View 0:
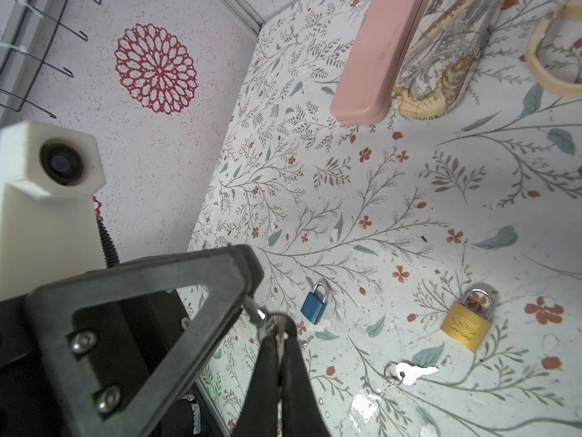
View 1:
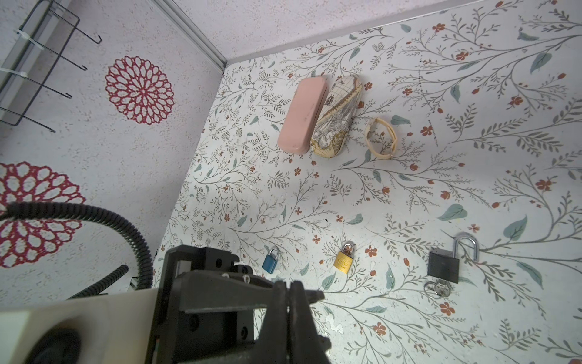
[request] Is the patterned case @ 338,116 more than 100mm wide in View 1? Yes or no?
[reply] No.
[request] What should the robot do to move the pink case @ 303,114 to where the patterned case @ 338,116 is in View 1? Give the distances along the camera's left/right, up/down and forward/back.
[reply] 60mm right / 16mm down / 48mm back.
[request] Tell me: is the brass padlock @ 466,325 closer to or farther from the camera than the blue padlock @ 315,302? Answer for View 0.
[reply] Closer.
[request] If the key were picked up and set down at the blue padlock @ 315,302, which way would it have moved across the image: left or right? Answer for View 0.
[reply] Left.
